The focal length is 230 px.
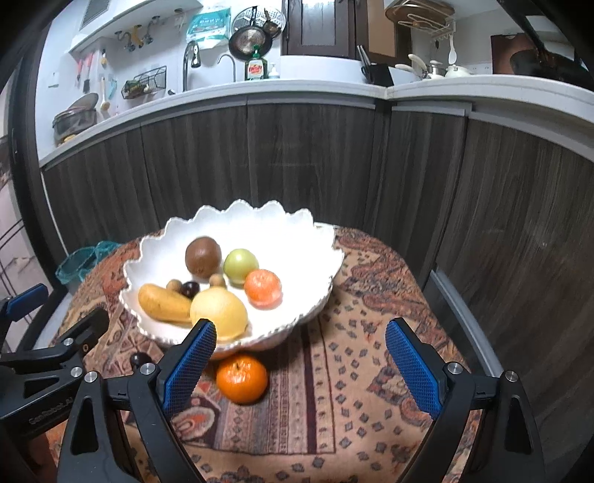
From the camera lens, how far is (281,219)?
0.367m

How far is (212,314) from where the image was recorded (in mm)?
204

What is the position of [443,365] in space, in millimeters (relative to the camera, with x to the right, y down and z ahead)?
(53, 41, 66)

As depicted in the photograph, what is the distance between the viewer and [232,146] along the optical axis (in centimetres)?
64.4

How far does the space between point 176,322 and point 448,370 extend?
257 mm

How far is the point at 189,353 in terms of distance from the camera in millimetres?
77

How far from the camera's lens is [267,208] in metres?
0.376

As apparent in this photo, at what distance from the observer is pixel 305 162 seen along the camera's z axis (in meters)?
0.684

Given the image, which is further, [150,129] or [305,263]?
[150,129]

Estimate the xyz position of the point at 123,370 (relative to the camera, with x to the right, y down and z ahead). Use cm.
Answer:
(-20.1, 13.1, 17.8)

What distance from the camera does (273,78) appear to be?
0.882m

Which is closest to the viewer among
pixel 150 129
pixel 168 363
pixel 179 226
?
pixel 168 363

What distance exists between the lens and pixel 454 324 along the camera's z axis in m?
0.352

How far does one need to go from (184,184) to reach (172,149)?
13.5 centimetres

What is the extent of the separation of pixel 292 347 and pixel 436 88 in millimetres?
518

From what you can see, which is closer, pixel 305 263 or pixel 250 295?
pixel 250 295

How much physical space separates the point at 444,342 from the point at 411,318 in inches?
2.18
